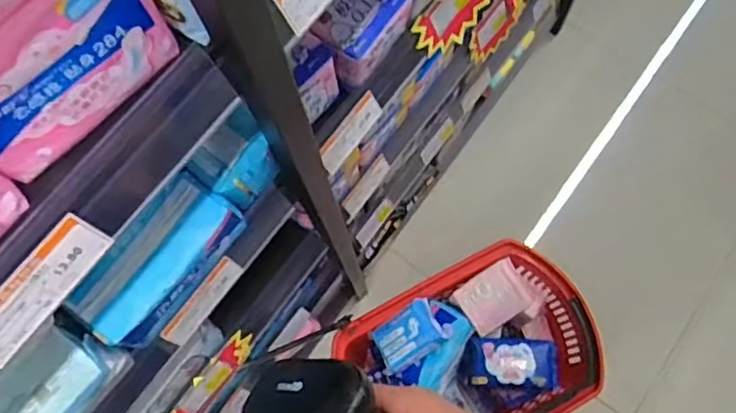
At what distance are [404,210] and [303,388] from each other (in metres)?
0.96

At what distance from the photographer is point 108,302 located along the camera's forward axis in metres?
0.53

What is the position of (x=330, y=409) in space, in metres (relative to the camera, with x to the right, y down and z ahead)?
(-0.024, 0.134, 0.408)

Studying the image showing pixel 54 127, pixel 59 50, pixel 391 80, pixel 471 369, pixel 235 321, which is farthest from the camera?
pixel 471 369

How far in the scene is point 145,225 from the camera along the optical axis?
0.55 m

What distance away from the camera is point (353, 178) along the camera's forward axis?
0.90m

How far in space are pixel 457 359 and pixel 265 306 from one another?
46.1 centimetres

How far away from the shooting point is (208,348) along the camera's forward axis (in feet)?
2.64

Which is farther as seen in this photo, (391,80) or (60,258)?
(391,80)

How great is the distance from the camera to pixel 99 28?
1.072 feet

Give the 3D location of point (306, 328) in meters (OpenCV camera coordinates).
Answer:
(-0.118, 0.235, 1.186)

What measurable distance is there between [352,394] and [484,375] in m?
0.82

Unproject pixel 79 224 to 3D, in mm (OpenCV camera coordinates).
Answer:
(-170, 10, 368)

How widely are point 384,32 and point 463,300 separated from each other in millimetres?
678

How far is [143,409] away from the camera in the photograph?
743 millimetres

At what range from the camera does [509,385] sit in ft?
3.70

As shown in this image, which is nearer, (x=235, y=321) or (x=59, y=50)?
(x=59, y=50)

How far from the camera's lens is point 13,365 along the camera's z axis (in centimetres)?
51.1

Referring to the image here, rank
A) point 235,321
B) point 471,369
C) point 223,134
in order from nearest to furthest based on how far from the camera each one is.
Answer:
1. point 223,134
2. point 235,321
3. point 471,369

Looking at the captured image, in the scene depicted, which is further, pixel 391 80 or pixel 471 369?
pixel 471 369

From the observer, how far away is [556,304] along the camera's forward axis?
1.25 m

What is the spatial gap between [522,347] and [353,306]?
528 mm

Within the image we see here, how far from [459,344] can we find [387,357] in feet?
0.47
